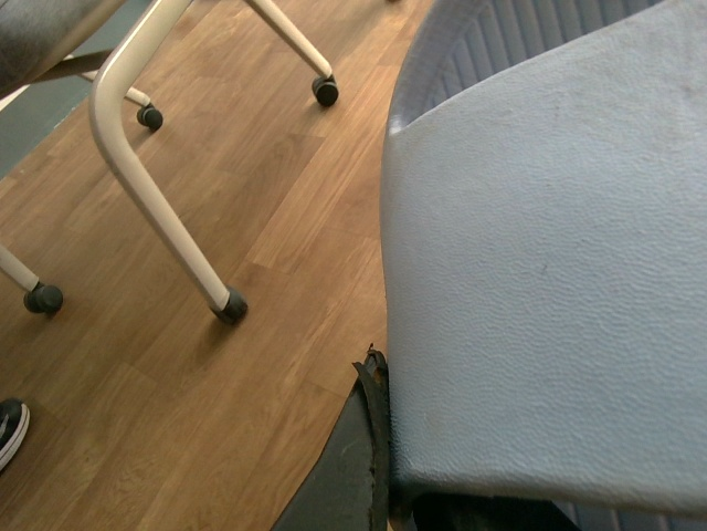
Q1. How far from the camera would you say the spot at pixel column 164, row 215 is?
A1. 51.8 centimeters

Q2. Say the depth of the pale blue slide at column 541, row 254.
A2. 6.1 centimeters

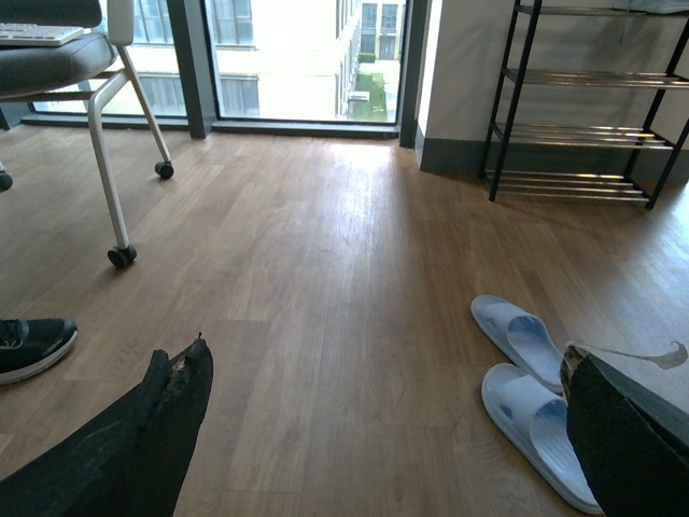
Q3. How far from the camera would you say the black sneaker at column 32, row 346 is?
A3. 73.1 centimeters

Q4. Say the depth of the wheeled chair at column 123, row 255.
A4. 99.6 centimeters

